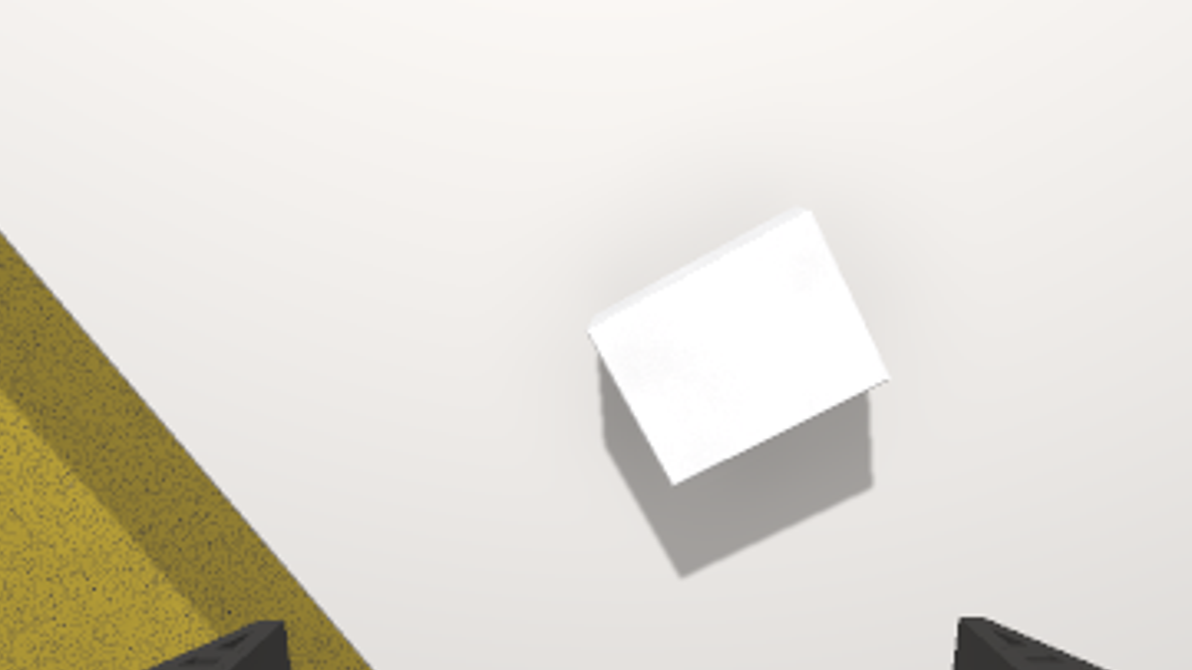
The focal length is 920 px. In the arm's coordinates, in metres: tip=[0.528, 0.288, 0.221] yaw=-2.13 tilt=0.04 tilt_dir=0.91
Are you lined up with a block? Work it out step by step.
Block: pixel (737, 344)
Spot straight below the gripper: (642, 409)
Offset right in the image ~ 0.025 m
Offset up in the image ~ 0.025 m
Image right, in the arm's axes = (cos(yaw), sin(yaw)) = (cos(-2.13), sin(-2.13)) = (-0.531, -0.848)
Image up, in the arm's axes = (-sin(yaw), cos(yaw)) = (0.848, -0.531)
Move = offset right * image right + offset up * image up = 0.025 * (-0.531, -0.848) + 0.025 * (0.848, -0.531) = (0.008, -0.034) m
New position = tip + move = (0.528, 0.288) + (0.008, -0.034) = (0.536, 0.254) m
Length of the move = sqrt(0.008**2 + (-0.034)**2) = 0.035 m
Lined up (within 0.02 m)? 0.035 >= 0.02, so no
